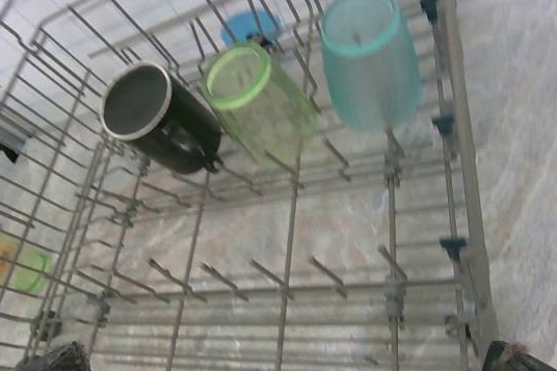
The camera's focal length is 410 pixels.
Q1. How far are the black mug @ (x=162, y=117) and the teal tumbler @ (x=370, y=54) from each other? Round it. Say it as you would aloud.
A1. nineteen centimetres

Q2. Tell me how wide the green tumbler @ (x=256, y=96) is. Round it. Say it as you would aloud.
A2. seven centimetres

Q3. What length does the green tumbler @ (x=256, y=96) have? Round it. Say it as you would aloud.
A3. eleven centimetres

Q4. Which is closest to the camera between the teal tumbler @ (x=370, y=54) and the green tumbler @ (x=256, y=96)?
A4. the teal tumbler

